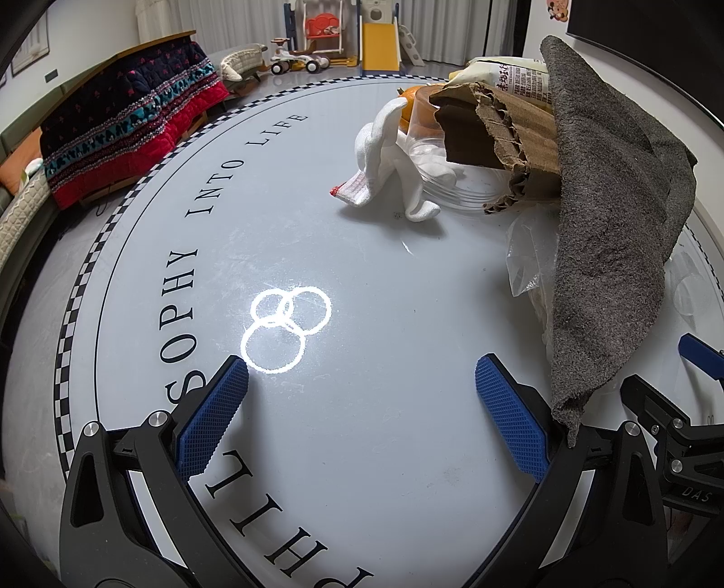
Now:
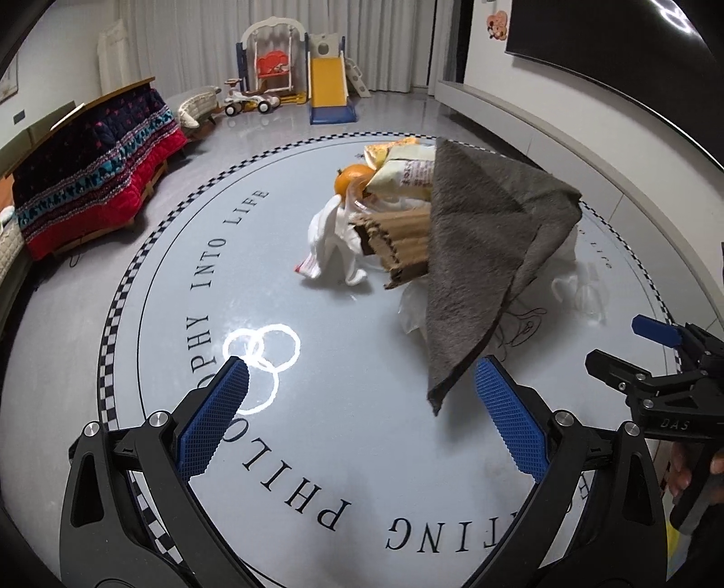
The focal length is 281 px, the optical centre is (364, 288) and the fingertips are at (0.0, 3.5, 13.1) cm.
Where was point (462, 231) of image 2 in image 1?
[604, 143]
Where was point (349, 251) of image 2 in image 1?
[414, 173]
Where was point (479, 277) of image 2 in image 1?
[637, 216]
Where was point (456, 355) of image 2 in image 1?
[623, 345]
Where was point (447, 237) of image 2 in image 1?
[590, 143]
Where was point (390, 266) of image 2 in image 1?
[512, 159]
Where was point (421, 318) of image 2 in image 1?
[545, 271]
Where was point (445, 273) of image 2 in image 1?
[595, 194]
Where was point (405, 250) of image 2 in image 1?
[531, 144]
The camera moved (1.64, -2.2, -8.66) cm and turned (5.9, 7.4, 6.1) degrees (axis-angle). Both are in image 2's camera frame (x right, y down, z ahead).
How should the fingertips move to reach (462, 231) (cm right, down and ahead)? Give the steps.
Match in image 1: (604, 143)
Lens distortion: too large to triangulate
Estimated depth ~ 17.4 cm
Right of the camera ~ 6.5 cm
Down from the camera ~ -3.8 cm
Offset = (right, down, depth) - fingertips = (6.5, -3.8, 17.4) - (0.0, 3.5, 13.1) = (6.5, -7.3, 4.3) cm
Is that point where the fingertips would close? no
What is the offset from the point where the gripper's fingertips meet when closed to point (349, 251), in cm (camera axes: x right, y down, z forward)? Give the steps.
Match in image 1: (414, 173)
Lens distortion: too large to triangulate
Estimated depth ~ 25.8 cm
Right of the camera = (x - centre x) * depth / focal length = (349 - 364) * 25.8 / 281 = -1.4 cm
Down from the camera = (y - centre y) * depth / focal length = (251 - 288) * 25.8 / 281 = -3.4 cm
Offset = (right, down, depth) - fingertips = (-1.4, -3.4, 25.8) - (0.0, 3.5, 13.1) = (-1.4, -6.9, 12.7) cm
Is that point where the fingertips would close? no
